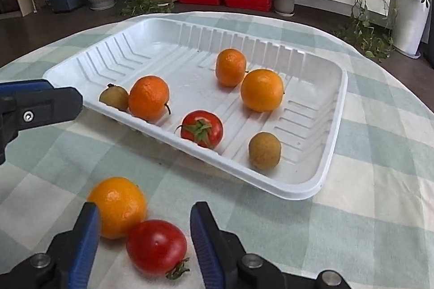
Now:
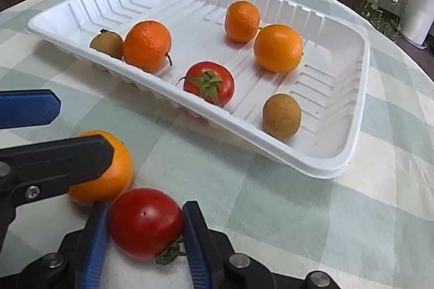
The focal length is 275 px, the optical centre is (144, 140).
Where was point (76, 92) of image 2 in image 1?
[91, 140]
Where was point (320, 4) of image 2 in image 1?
[306, 37]
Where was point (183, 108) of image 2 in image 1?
[181, 151]
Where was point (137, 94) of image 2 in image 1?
[143, 140]
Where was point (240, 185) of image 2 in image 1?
[231, 212]
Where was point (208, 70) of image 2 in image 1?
[200, 119]
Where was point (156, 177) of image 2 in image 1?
[162, 208]
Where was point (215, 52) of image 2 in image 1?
[208, 97]
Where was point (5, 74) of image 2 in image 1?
hidden
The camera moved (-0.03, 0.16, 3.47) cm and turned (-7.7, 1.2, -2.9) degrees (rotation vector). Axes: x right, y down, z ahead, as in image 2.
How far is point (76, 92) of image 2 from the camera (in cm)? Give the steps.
Match in image 1: (91, 140)
Lens distortion: small
With the camera's turn undone = (91, 140) rotated by (7.7, -1.2, 2.9) degrees = (85, 100)
Shift in x = 85 − 76 = 9 px, too small to triangulate
Depth by eye ≈ 19.7 cm
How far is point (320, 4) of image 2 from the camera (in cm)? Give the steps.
Match in image 1: (306, 37)
Lens distortion: too large to triangulate
Depth by eye ≈ 29.2 cm
